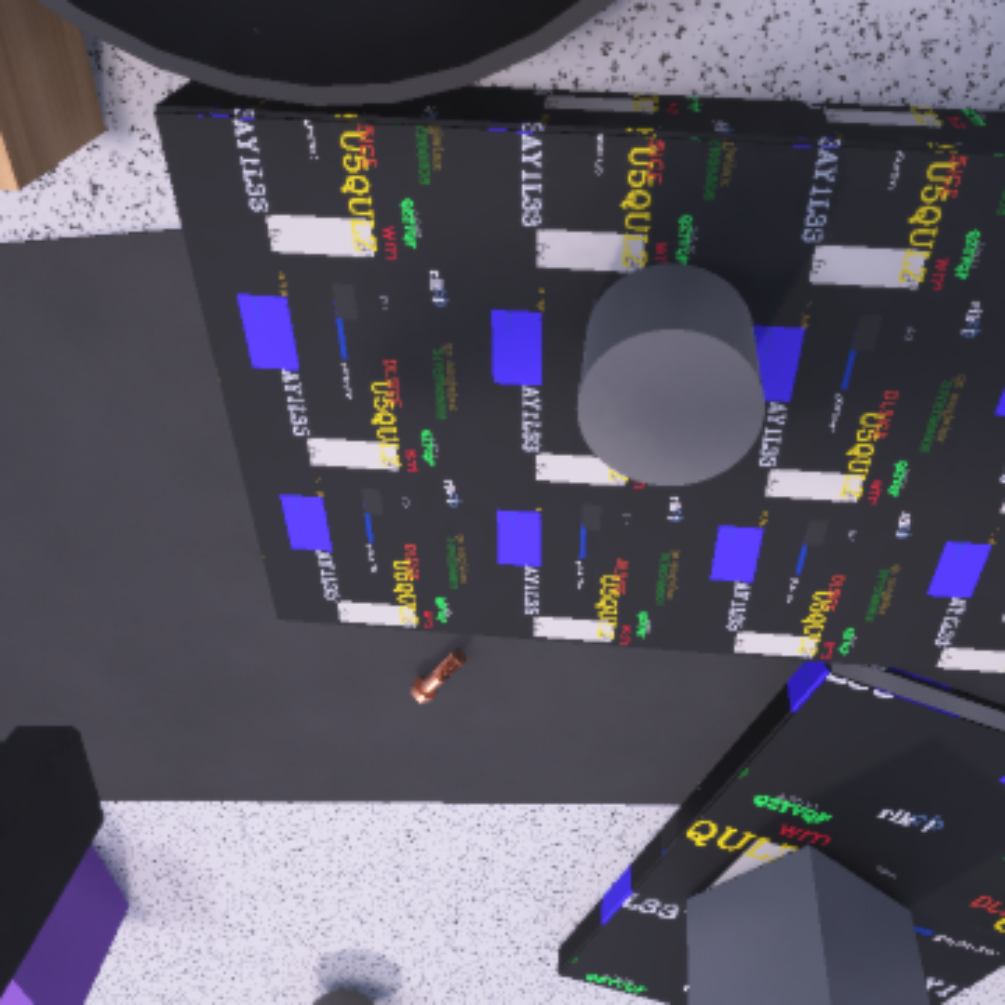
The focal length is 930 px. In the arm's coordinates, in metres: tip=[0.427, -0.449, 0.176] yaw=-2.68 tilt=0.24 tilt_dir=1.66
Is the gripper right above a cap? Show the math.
Cap: at (671, 378)
Spot straight below the gripper: (599, 400)
Offset right in the image ≈ 0.013 m
Offset up in the image ≈ 0.005 m
Image right, in the arm's axes = (cos(yaw), sin(yaw)) = (cos(-2.68), sin(-2.68)) = (-0.895, -0.445)
Image up, in the arm's axes = (-sin(yaw), cos(yaw)) = (0.445, -0.895)
Move = offset right × image right + offset up × image up = 0.013 × (-0.895, -0.445) + 0.005 × (0.445, -0.895) = (-0.009, -0.010) m
Target = tip + move = (0.427, -0.449) + (-0.009, -0.010) = (0.418, -0.459) m
Length of the move = √((-0.009)² + (-0.010)²) = 0.013 m
Lined up (within 0.02 m)? 0.013 < 0.02, so yes
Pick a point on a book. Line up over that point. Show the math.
Book: at (858, 272)
Spot straight below the gripper: (599, 400)
Offset right in the image ≈ 0.047 m
Offset up in the image ≈ 0.014 m
Image right, in the arm's axes = (cos(yaw), sin(yaw)) = (cos(-2.68), sin(-2.68)) = (-0.895, -0.445)
Image up, in the arm's axes = (-sin(yaw), cos(yaw)) = (0.445, -0.895)
Move = offset right × image right + offset up × image up = 0.047 × (-0.895, -0.445) + 0.014 × (0.445, -0.895) = (-0.036, -0.033) m
Target = tip + move = (0.427, -0.449) + (-0.036, -0.033) = (0.391, -0.482) m
Length of the move = √((-0.036)² + (-0.033)²) = 0.049 m
Lined up before the move (within 0.02 m)? 0.049 ≥ 0.02, so no
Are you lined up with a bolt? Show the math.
Bolt: at (436, 676)
Spot straight below the gripper: (599, 400)
Offset right in the image ≈ -0.049 m
Offset up in the image ≈ -0.130 m
Image right, in the arm's axes = (cos(yaw), sin(yaw)) = (cos(-2.68), sin(-2.68)) = (-0.895, -0.445)
Image up, in the arm's axes = (-sin(yaw), cos(yaw)) = (0.445, -0.895)
Move = offset right × image right + offset up × image up = -0.049 × (-0.895, -0.445) + (-0.130) × (0.445, -0.895) = (-0.014, 0.138) m
Target = tip + move = (0.427, -0.449) + (-0.014, 0.138) = (0.413, -0.311) m
Length of the move = √((-0.014)² + 0.138²) = 0.139 m
Lined up (within 0.02 m)? 0.139 ≥ 0.02, so no
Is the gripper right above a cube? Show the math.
Cube: at (802, 939)
Spot straight below the gripper: (599, 400)
Offset right in the image ≈ 0.067 m
Offset up in the image ≈ -0.201 m
Image right, in the arm's axes = (cos(yaw), sin(yaw)) = (cos(-2.68), sin(-2.68)) = (-0.895, -0.445)
Image up, in the arm's axes = (-sin(yaw), cos(yaw)) = (0.445, -0.895)
Move = offset right × image right + offset up × image up = 0.067 × (-0.895, -0.445) + (-0.201) × (0.445, -0.895) = (-0.149, 0.150) m
Target = tip + move = (0.427, -0.449) + (-0.149, 0.150) = (0.278, -0.299) m
Length of the move = √((-0.149)² + 0.150²) = 0.211 m
Lined up (within 0.02 m)? 0.211 ≥ 0.02, so no
